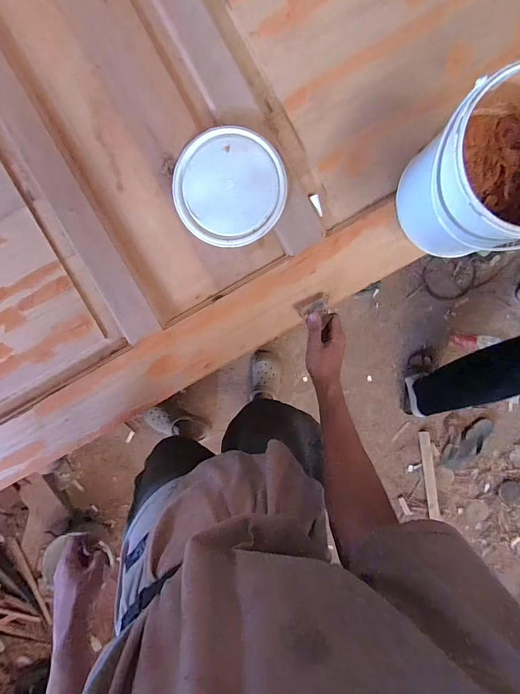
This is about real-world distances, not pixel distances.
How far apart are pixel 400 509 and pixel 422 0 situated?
1.64 metres

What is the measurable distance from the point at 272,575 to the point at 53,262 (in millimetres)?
570

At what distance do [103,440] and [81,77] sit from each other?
129.8 cm

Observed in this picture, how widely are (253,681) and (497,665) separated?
16.1 centimetres

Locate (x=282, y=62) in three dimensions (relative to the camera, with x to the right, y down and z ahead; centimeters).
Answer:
(3.5, -44.3, 55.7)

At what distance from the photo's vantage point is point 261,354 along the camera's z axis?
1432 mm

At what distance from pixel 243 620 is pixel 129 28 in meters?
0.79

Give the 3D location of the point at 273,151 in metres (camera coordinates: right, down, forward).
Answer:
(0.021, -0.306, 0.562)

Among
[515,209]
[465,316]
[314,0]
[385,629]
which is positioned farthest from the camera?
[465,316]

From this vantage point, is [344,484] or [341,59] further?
[341,59]

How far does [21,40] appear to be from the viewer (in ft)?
1.85

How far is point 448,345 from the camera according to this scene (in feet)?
4.80

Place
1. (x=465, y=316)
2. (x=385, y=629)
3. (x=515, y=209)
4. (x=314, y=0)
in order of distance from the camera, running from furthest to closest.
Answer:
1. (x=465, y=316)
2. (x=314, y=0)
3. (x=515, y=209)
4. (x=385, y=629)

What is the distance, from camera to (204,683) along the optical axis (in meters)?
0.24

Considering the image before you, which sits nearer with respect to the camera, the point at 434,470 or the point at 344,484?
the point at 344,484

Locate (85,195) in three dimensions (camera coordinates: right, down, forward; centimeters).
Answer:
(-28.2, -24.5, 58.0)

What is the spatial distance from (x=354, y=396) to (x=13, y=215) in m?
1.29

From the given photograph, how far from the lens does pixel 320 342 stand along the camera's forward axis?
1.936ft

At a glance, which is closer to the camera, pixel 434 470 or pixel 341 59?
pixel 341 59

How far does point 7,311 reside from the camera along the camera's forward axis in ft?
2.02

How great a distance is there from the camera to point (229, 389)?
147.0cm

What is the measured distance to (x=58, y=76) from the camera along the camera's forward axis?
567 mm

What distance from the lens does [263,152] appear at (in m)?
0.56
